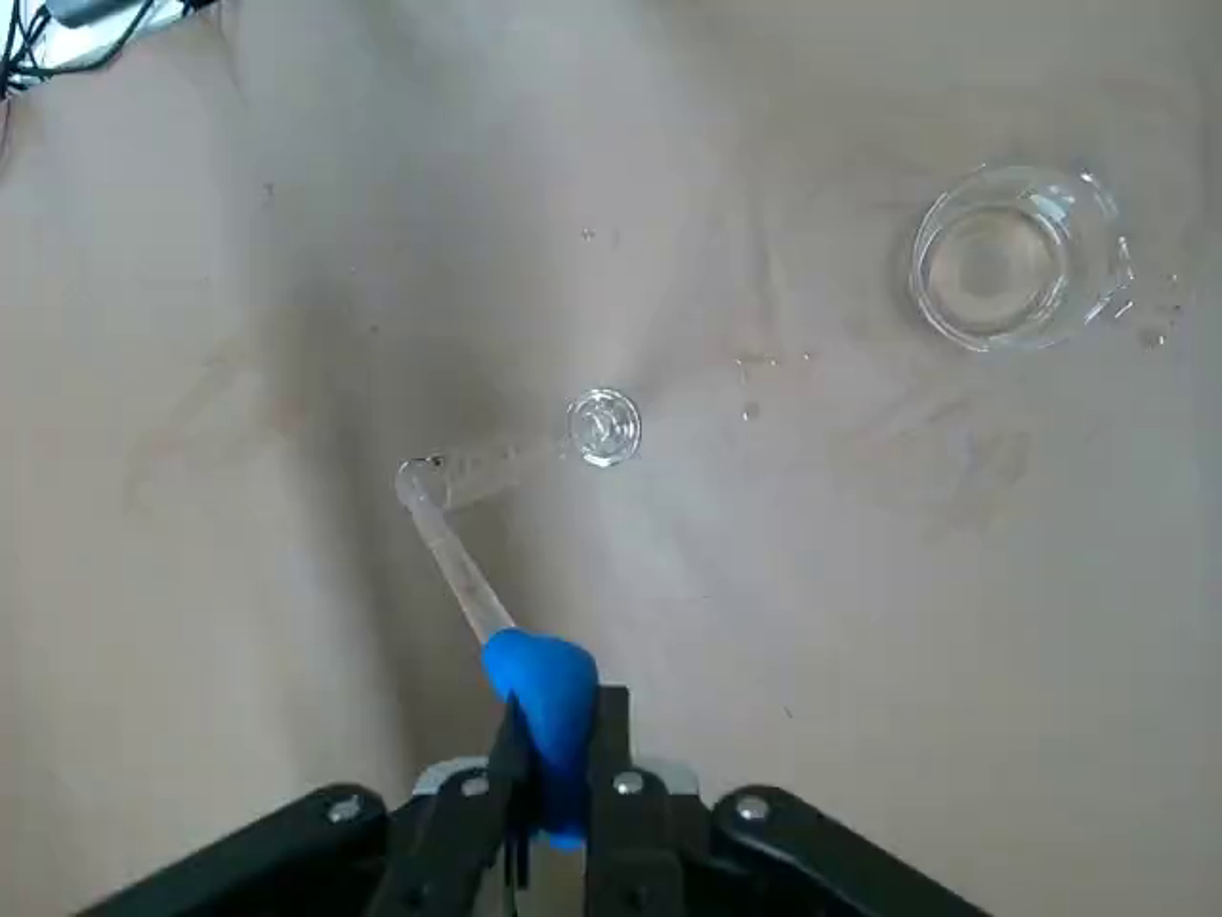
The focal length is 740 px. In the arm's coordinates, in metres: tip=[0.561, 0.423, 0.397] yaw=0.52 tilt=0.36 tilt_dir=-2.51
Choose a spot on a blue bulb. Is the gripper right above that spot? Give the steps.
Blue bulb: at (539, 684)
Spot straight below the gripper: (798, 456)
Error right in the image ≈ 0.001 m
Error up in the image ≈ 0.016 m (measured in the arm's xy plane; from this camera angle, the point appears below the landing spot)
Image right, in the arm's axes = (cos(yaw), sin(yaw)) = (cos(0.52), sin(0.52)) = (0.868, 0.497)
Image up, in the arm's axes = (-sin(yaw), cos(yaw)) = (-0.497, 0.868)
Move = error right · image right + error up · image up = 0.001 · (0.868, 0.497) + 0.016 · (-0.497, 0.868) = (-0.007, 0.014) m
Target = tip + move = (0.561, 0.423) + (-0.007, 0.014) = (0.554, 0.437) m
Length of the move = √((-0.007)² + 0.014²) = 0.016 m
Lined up (within 0.02 m)? 0.016 < 0.02, so yes
